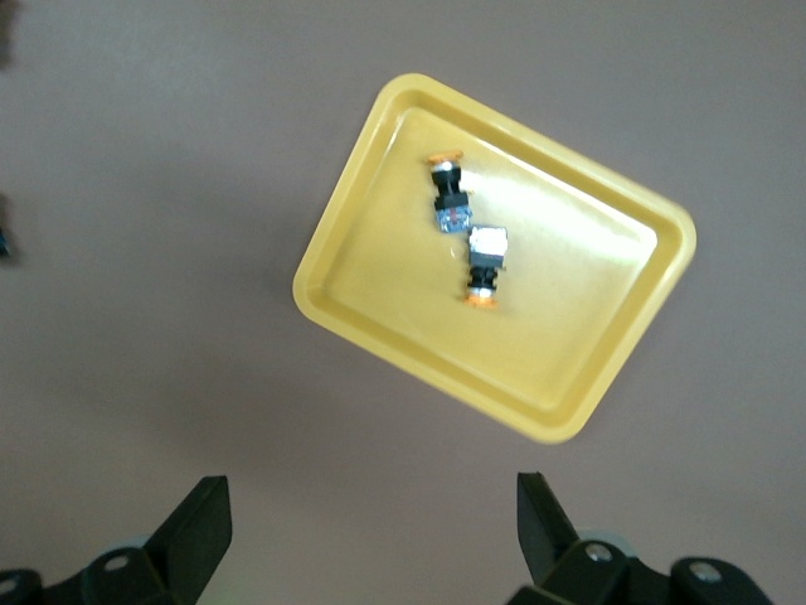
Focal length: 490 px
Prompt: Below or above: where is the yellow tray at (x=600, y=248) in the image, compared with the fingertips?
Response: above

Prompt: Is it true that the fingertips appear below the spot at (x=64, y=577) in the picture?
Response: no

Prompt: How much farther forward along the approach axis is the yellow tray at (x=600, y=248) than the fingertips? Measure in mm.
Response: about 331 millimetres

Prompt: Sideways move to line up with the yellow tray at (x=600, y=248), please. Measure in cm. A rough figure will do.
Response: right 21 centimetres

